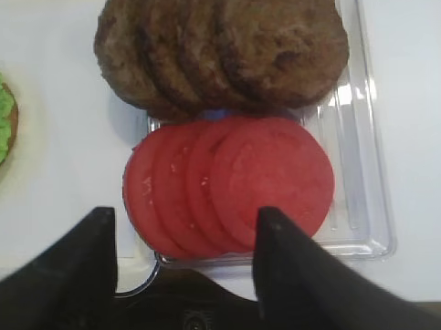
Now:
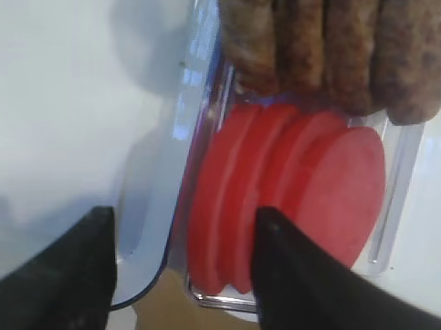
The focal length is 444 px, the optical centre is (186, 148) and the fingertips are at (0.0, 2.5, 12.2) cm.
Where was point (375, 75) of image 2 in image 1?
[229, 79]
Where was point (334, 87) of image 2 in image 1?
[207, 97]
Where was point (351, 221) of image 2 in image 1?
[297, 193]
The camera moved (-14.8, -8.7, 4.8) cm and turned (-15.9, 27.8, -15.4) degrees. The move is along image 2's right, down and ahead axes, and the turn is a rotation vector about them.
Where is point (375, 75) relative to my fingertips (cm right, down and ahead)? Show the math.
Same point in image 1: (229, 79)
Lens distortion: small
With the camera's turn undone = (229, 79) rotated by (15.9, -27.8, 15.4) degrees = (39, -82)
Disparity in x = 39 - 375 = -336 px
Pixels from centre = 39 - 186 = -147 px
Depth = (focal length · move right - pixels from centre · move ahead) / disparity = (444 · (-14.8) - (-147) · 4.8) / (-336) = (-6571.2 - (-705.6)) / (-336) = -5865.6 / (-336) = 17.5 cm
Right of the camera = (x - centre x) · depth / focal length = (375 - 186) · 17.5 / 444 = 7.4 cm
Down from the camera = (y - centre y) · depth / focal length = (75 - 148) · 17.5 / 444 = -2.9 cm
Offset = (right, down, depth) - fingertips = (7.4, -2.9, 17.5) - (0.0, 2.5, 12.2) = (7.4, -5.4, 5.3) cm
Would the fingertips close on that exact spot? no
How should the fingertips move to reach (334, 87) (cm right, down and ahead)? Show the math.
Same point in image 1: (207, 97)
Lens distortion: small
With the camera's turn undone = (207, 97) rotated by (15.9, -27.8, 15.4) degrees = (7, -72)
Disparity in x = 7 - 334 = -327 px
Pixels from centre = 7 - 186 = -179 px
Depth = (focal length · move right - pixels from centre · move ahead) / disparity = (444 · (-14.8) - (-179) · 4.8) / (-327) = (-6571.2 - (-859.2)) / (-327) = -5712 / (-327) = 17.5 cm
Right of the camera = (x - centre x) · depth / focal length = (334 - 186) · 17.5 / 444 = 5.8 cm
Down from the camera = (y - centre y) · depth / focal length = (87 - 148) · 17.5 / 444 = -2.4 cm
Offset = (right, down, depth) - fingertips = (5.8, -2.4, 17.5) - (0.0, 2.5, 12.2) = (5.8, -4.9, 5.3) cm
Would the fingertips close on that exact spot? no
